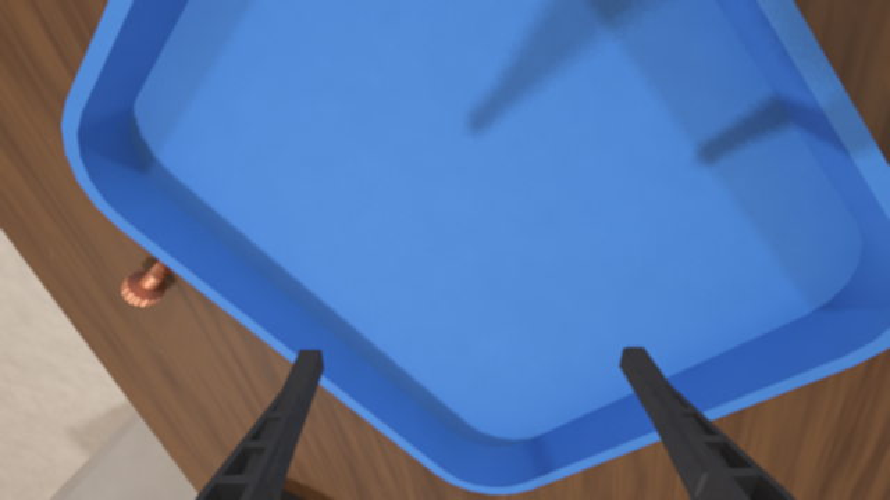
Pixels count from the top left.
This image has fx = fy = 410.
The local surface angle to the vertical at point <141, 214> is 0°.
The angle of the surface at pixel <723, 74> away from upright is 90°.
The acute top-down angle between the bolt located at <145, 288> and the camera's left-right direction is 41°.
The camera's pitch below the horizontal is 60°.
